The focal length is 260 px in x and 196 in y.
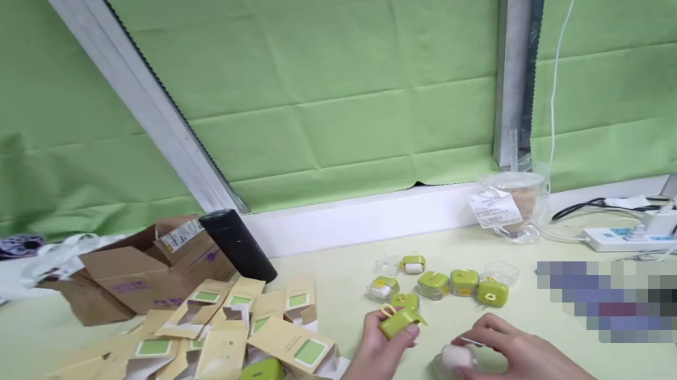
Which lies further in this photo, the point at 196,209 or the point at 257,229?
the point at 196,209

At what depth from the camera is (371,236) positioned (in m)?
0.635

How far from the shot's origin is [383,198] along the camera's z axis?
23.19 inches

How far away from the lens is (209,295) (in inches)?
17.78

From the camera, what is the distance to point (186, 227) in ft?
1.871

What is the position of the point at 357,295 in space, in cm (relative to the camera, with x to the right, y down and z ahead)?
(3.4, 26.1, 45.3)

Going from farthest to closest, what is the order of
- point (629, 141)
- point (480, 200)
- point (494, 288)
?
point (629, 141)
point (480, 200)
point (494, 288)

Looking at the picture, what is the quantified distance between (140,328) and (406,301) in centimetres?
40.4

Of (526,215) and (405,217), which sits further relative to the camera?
(405,217)

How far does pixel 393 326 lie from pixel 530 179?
450 millimetres

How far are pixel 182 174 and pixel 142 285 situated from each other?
327 millimetres

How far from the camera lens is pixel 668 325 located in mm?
223

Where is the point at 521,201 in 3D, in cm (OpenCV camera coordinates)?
(36.5, 2.7, 46.8)

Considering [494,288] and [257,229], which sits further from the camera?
[257,229]

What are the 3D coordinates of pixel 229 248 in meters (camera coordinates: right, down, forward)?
(-0.209, 0.155, 0.529)

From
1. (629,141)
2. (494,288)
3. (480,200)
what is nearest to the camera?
(494,288)

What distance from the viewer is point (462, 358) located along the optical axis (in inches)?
8.97

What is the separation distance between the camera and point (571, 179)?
57.2cm

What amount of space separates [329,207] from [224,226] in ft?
0.712

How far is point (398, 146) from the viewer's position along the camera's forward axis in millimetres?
668

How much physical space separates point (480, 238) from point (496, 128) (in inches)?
14.27

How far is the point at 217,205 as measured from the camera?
706 mm

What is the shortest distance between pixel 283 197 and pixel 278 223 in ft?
0.424
